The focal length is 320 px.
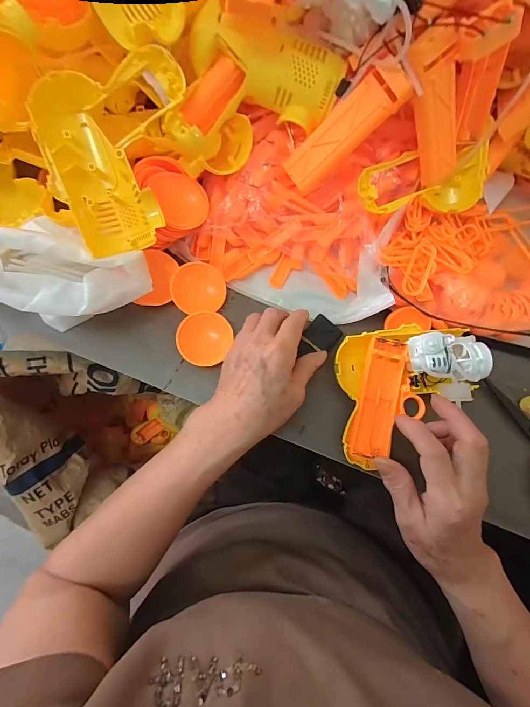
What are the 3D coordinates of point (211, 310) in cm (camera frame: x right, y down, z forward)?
(-5.5, -4.4, 33.0)

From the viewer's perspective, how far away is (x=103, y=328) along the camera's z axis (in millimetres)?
338

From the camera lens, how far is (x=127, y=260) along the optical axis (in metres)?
0.291

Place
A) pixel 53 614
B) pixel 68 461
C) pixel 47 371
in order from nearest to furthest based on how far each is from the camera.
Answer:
pixel 53 614 < pixel 47 371 < pixel 68 461

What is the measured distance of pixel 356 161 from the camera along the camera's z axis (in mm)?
311

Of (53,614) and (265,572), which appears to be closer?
(53,614)

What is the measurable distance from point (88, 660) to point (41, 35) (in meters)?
0.436

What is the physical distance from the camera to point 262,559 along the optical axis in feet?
0.972

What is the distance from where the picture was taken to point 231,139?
12.49 inches

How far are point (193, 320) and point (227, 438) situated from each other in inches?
5.11

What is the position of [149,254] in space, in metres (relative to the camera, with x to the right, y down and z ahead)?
(-0.116, -0.100, 0.325)

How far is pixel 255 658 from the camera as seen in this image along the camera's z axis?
17.8 cm

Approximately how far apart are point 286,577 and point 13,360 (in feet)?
1.472

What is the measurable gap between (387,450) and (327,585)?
0.411ft

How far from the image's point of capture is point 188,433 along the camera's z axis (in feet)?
0.841

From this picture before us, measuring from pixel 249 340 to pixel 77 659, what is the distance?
8.76 inches

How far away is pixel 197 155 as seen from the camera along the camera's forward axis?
287 mm

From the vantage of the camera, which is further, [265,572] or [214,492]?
[214,492]

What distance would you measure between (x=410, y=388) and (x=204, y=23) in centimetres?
34.7

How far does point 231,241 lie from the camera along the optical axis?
1.131 feet

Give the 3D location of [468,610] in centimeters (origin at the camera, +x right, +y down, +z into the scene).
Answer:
(15.6, 19.6, 24.7)

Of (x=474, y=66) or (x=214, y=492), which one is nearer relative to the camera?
(x=474, y=66)

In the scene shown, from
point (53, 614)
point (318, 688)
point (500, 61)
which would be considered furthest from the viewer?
point (500, 61)
